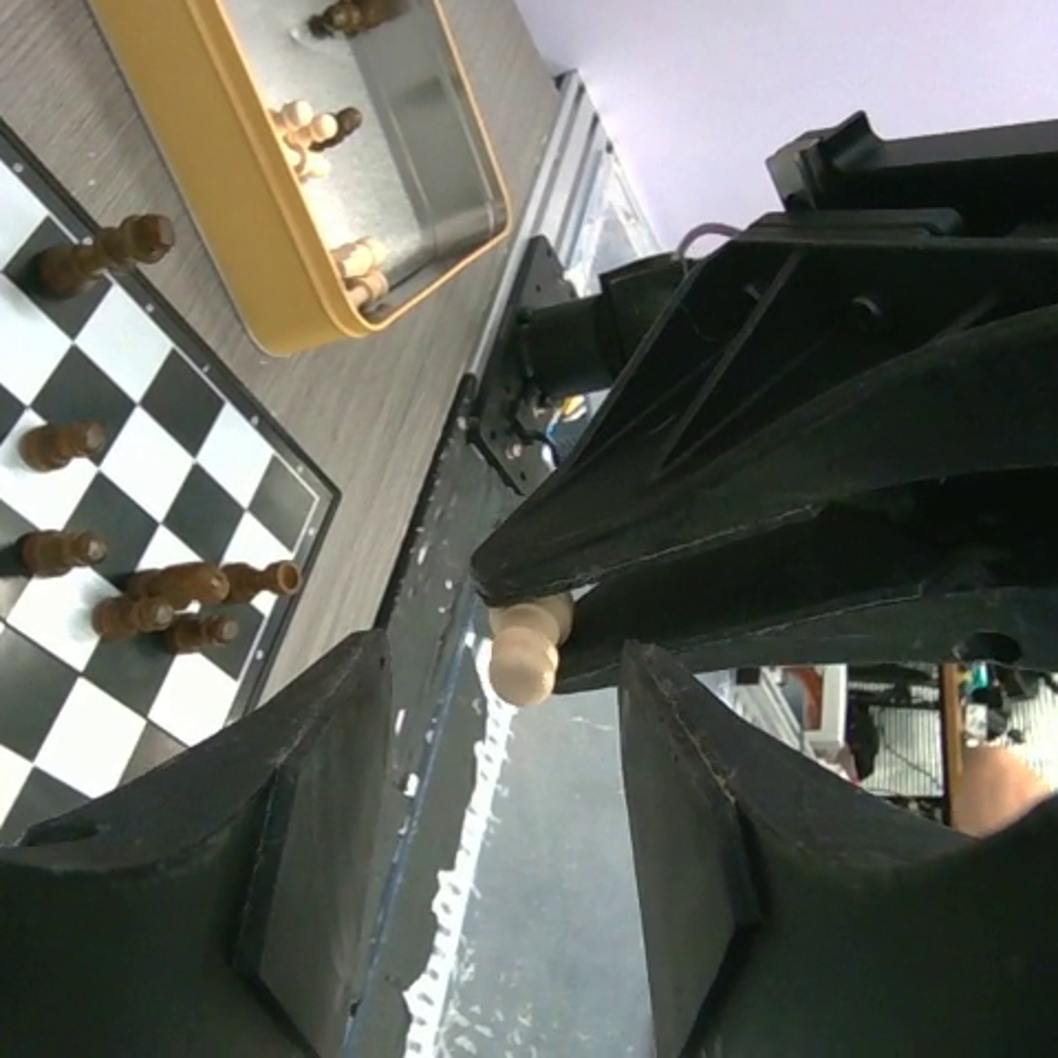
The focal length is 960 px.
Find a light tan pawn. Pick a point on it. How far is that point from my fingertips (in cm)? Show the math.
Where the fingertips would meet: pixel (495, 648), depth: about 14.9 cm
Light tan pawn: pixel (532, 627), depth: about 16.4 cm
Ahead = object depth - fingertip depth = 16.4 - 14.9 = 1.5 cm
Right of the fingertips: about 0.6 cm
Down from the fingertips: about -0.2 cm
Straight-line distance = sqrt(ahead^2 + right^2 + down^2) = sqrt(1.5^2 + 0.6^2 + (-0.2)^2) = 1.6 cm
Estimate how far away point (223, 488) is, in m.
0.383
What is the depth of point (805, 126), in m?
0.810
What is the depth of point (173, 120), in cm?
38.7
